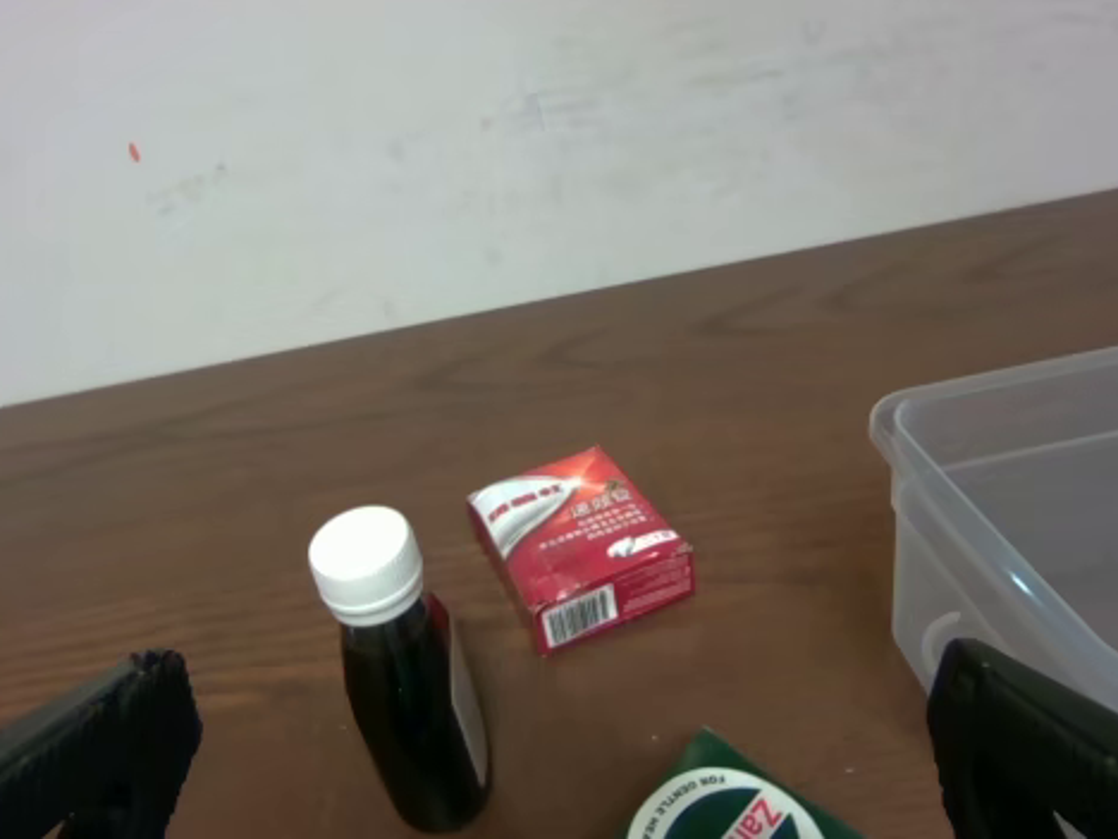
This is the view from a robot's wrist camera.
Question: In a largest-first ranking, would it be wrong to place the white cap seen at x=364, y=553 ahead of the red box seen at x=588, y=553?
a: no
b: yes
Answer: b

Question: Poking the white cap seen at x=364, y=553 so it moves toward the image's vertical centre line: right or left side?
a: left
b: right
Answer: a

